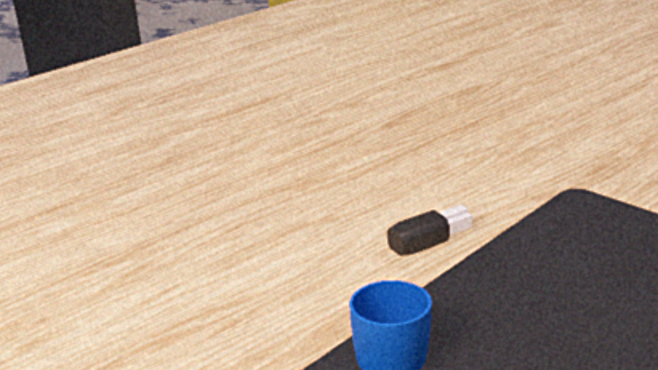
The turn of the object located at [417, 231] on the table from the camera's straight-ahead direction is 60 deg.
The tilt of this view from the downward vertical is 63 deg.
